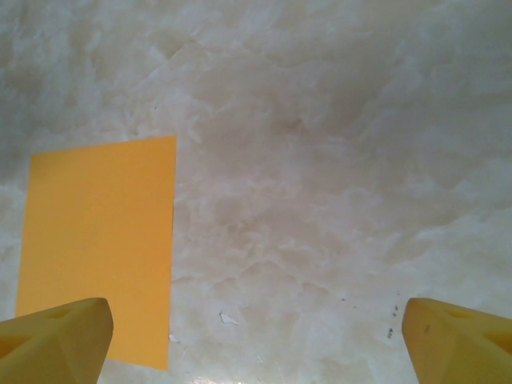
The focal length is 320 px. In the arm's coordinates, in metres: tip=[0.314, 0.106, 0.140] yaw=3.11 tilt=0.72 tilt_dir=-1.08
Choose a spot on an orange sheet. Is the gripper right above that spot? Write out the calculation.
Orange sheet: at (100, 247)
Where the gripper would land: (334, 276)
Gap right in the image ≈ -0.213 m
Gap up in the image ≈ 0.019 m
Image right, in the arm's axes = (cos(yaw), sin(yaw)) = (cos(3.11), sin(3.11)) = (-1.000, 0.032)
Image up, in the arm's axes = (-sin(yaw), cos(yaw)) = (-0.032, -1.000)
Move = gap right * image right + gap up * image up = -0.213 * (-1.000, 0.032) + 0.019 * (-0.032, -1.000) = (0.212, -0.026) m
New position = tip + move = (0.314, 0.106) + (0.212, -0.026) = (0.526, 0.080) m
Length of the move = sqrt(0.212^2 + (-0.026)^2) = 0.214 m
Lined up (within 0.02 m)? 0.214 >= 0.02, so no
